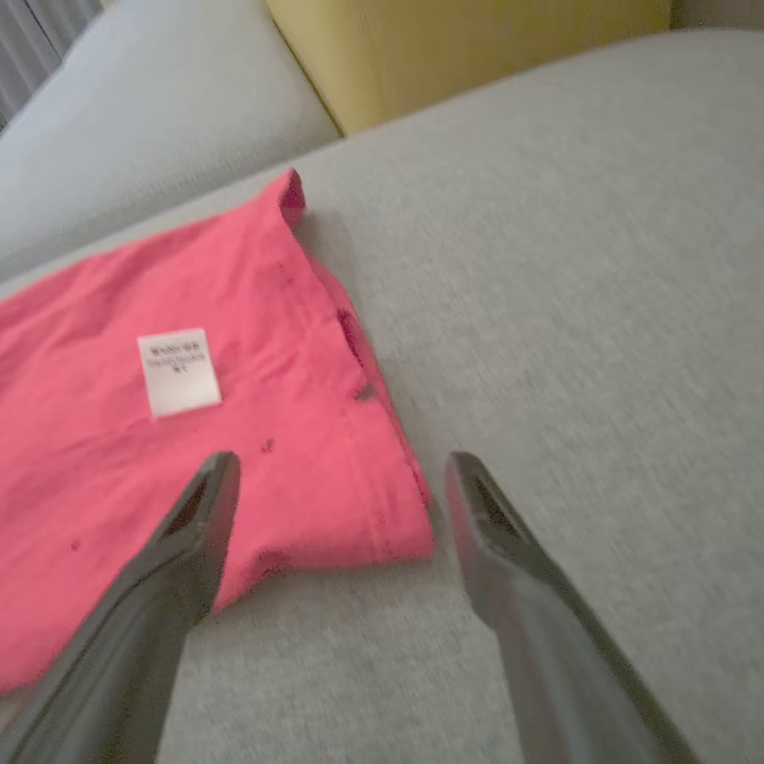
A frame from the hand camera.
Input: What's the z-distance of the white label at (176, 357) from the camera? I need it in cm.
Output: 20.4cm
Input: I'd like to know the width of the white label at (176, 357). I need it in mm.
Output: 26mm
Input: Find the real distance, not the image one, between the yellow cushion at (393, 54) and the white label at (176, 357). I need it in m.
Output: 0.404m
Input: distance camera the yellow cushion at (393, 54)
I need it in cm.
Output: 45.3cm
